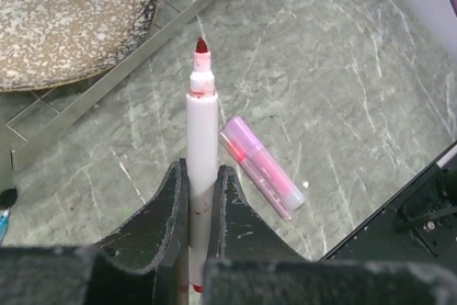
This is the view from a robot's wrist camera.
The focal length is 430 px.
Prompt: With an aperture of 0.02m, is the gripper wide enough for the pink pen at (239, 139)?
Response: no

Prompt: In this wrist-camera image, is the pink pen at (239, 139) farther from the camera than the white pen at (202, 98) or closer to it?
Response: farther

